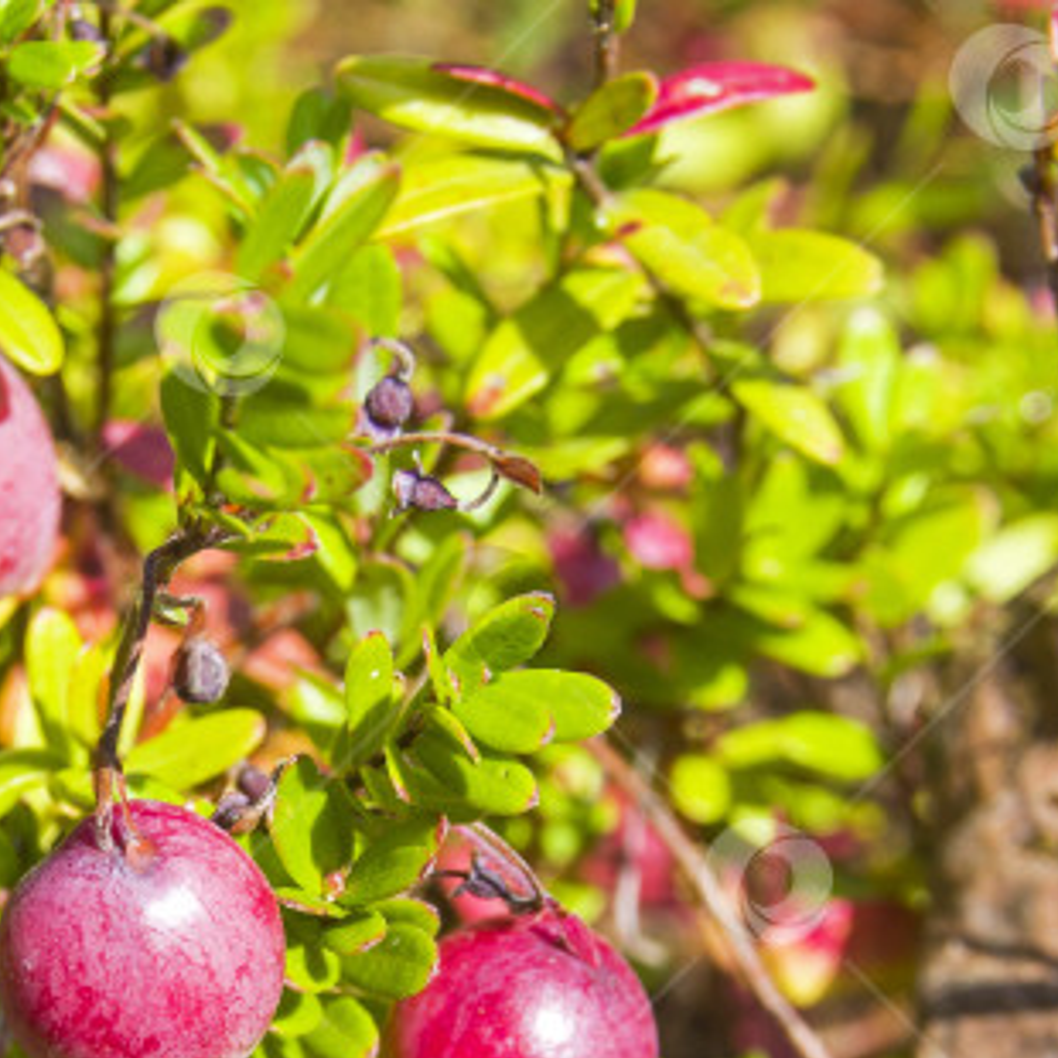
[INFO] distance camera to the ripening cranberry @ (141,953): 0.14 m
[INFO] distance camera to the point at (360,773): 0.15 m
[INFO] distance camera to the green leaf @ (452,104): 0.17 m
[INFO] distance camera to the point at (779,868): 0.21 m
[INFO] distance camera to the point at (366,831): 0.15 m
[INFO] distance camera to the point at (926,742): 0.21 m
